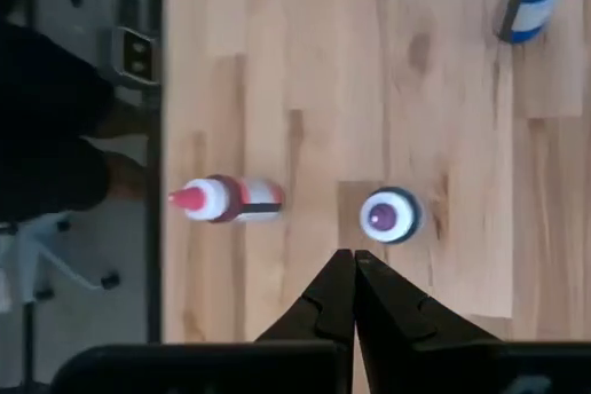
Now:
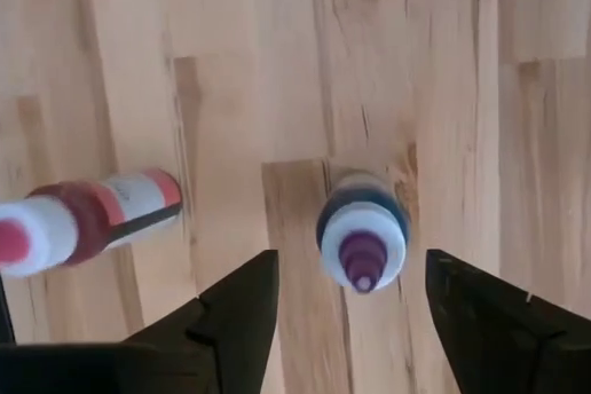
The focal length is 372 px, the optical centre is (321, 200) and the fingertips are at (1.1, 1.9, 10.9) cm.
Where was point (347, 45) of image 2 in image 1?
[402, 104]
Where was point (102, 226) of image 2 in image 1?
[239, 201]
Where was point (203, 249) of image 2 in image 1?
[293, 239]
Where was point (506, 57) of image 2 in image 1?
[519, 114]
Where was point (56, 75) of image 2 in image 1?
[218, 118]
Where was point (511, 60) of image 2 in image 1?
[523, 115]
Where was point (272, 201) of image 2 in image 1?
[342, 207]
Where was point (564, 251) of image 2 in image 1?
[567, 262]
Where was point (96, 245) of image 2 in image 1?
[234, 212]
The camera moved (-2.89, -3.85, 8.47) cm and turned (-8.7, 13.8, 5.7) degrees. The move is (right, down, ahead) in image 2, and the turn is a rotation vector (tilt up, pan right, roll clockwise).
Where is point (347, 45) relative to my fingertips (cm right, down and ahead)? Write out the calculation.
Match in image 1: (402, 104)
Lens distortion: small
Without the rotation = (402, 104) rotated by (8.7, -13.8, -5.7) degrees = (300, 40)
Shift in x = 300 - 347 = -47 px
Pixels from centre = 300 - 321 = -21 px
Depth = (focal length * move right - pixels from centre * move ahead) / shift = (372 * (-2.89) - (-21) * 8.47) / (-47) = (-1075.08 - (-177.87)) / (-47) = -897.21 / (-47) = 19.1 cm
Right of the camera = (x - centre x) * depth / focal length = (347 - 321) * 19.1 / 372 = 1.3 cm
Down from the camera = (y - centre y) * depth / focal length = (45 - 200) * 19.1 / 372 = -8.0 cm
From the fingertips = (right, down, depth) - fingertips = (1.3, -8.0, 19.1) - (1.1, 1.9, 10.9) = (0.2, -9.9, 8.2) cm
Would the fingertips close on that exact spot? no
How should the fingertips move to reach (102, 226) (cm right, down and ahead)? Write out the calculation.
Match in image 1: (239, 201)
Lens distortion: small
Without the rotation = (239, 201) rotated by (8.7, -13.8, -5.7) degrees = (134, 155)
Shift in y = 155 - 226 = -71 px
Pixels from centre = 155 - 200 = -45 px
Depth = (focal length * move down - pixels from centre * move ahead) / shift = (372 * (-3.85) - (-45) * 8.47) / (-71) = (-1432.2 - (-381.15)) / (-71) = -1051.05 / (-71) = 14.8 cm
Right of the camera = (x - centre x) * depth / focal length = (102 - 321) * 14.8 / 372 = -8.7 cm
Down from the camera = (y - centre y) * depth / focal length = (226 - 200) * 14.8 / 372 = 1.0 cm
From the fingertips = (right, down, depth) - fingertips = (-8.7, 1.0, 14.8) - (1.1, 1.9, 10.9) = (-9.8, -0.9, 3.9) cm
Would the fingertips close on that exact spot? no
